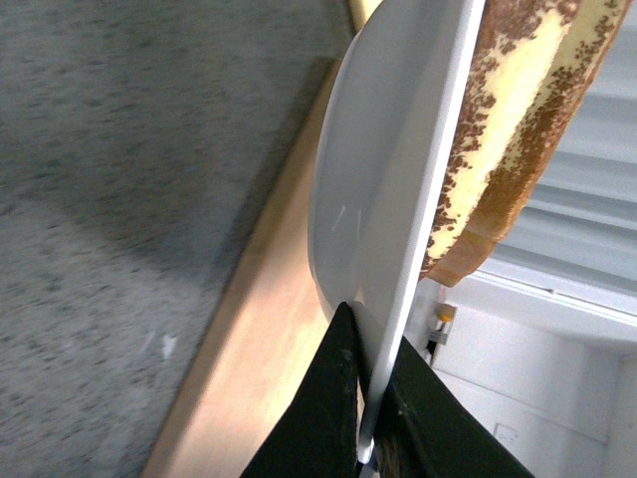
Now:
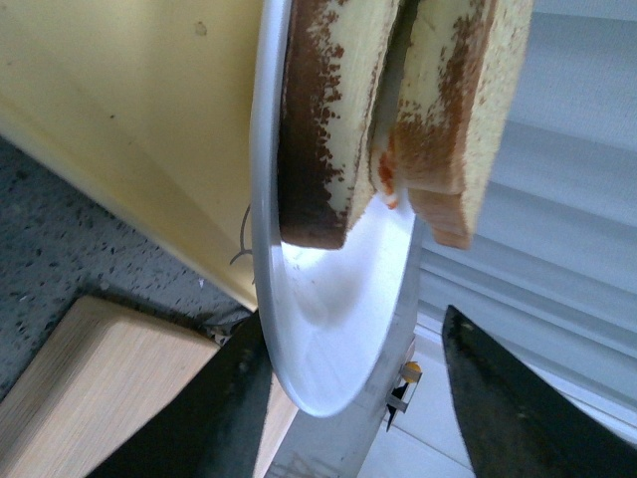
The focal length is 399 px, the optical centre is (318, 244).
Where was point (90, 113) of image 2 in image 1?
out of view
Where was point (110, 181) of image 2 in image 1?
out of view
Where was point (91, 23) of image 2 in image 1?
out of view
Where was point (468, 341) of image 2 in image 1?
on the gripper
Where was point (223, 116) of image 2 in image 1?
out of view
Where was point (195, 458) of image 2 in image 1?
on the gripper
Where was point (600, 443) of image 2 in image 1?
on the gripper
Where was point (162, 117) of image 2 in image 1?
out of view
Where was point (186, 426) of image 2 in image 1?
on the gripper
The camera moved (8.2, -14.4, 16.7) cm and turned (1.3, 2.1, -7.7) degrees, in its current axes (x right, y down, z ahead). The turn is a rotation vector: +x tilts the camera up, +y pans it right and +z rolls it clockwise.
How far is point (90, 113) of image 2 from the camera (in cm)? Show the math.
In image 1: out of view, so can't triangulate
Depth by eye ~ 7.7 cm
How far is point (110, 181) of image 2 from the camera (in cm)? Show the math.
In image 1: out of view, so can't triangulate
Depth by eye ~ 8.5 cm
